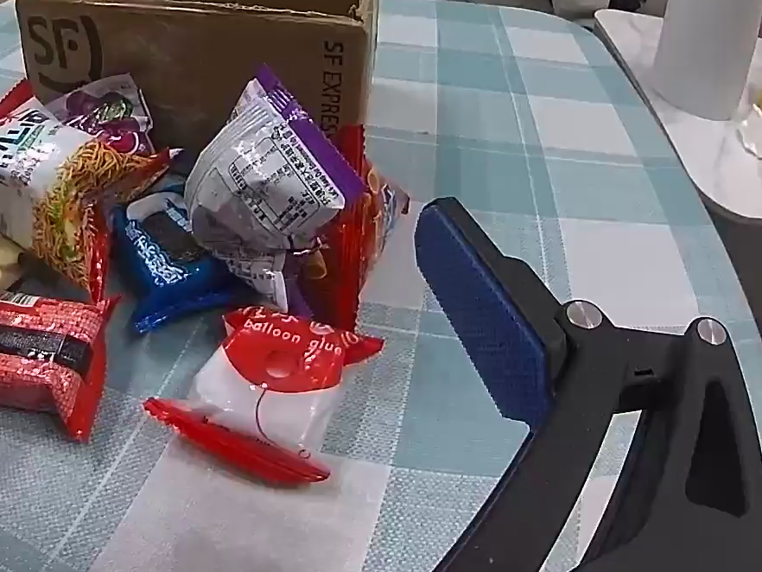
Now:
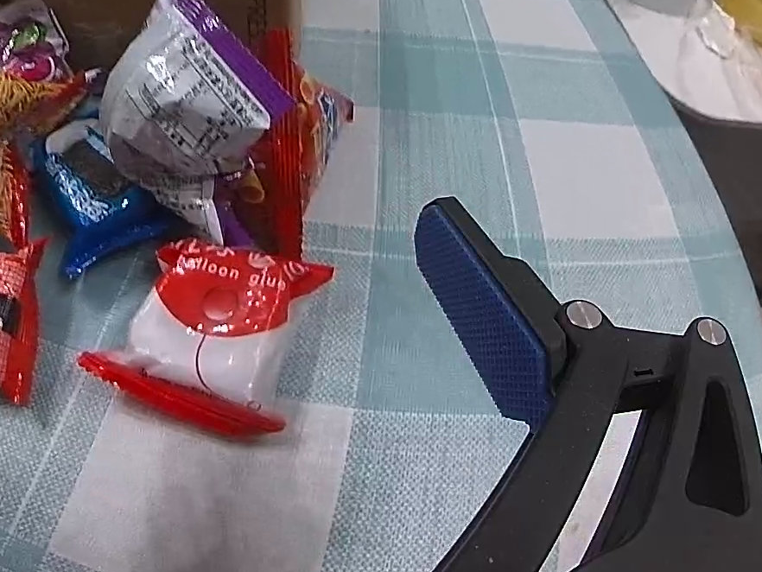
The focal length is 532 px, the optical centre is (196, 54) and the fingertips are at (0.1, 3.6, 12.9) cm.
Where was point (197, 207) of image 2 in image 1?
[267, 277]
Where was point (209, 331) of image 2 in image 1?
[269, 386]
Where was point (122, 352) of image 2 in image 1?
[185, 400]
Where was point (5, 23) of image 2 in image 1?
[93, 96]
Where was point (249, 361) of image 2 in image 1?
[304, 415]
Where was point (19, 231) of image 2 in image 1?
[97, 286]
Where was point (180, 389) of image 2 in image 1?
[237, 436]
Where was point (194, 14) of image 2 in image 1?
[282, 105]
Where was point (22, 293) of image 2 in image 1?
[95, 340]
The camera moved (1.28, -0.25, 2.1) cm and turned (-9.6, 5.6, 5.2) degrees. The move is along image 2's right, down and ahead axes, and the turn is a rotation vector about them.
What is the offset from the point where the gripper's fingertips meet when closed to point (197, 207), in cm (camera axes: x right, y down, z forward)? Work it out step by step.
Same point in image 1: (267, 277)
Lens distortion: too large to triangulate
Estimated depth ≈ 16.3 cm
Right of the camera = (x - centre x) · depth / focal length = (197 - 196) · 16.3 / 532 = 0.0 cm
Down from the camera = (y - centre y) · depth / focal length = (207 - 54) · 16.3 / 532 = 4.7 cm
Offset = (right, down, depth) - fingertips = (0.0, 4.7, 16.3) - (0.1, 3.6, 12.9) = (-0.1, 1.1, 3.4) cm
Between the fingers? no
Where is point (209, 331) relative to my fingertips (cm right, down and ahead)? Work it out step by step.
Same point in image 1: (269, 386)
Lens distortion: too large to triangulate
Estimated depth ≈ 13.7 cm
Right of the camera ≈ 0.4 cm
Down from the camera ≈ 7.9 cm
Offset = (right, down, depth) - fingertips = (0.4, 7.9, 13.7) - (0.1, 3.6, 12.9) = (0.3, 4.3, 0.8) cm
Between the fingers? no
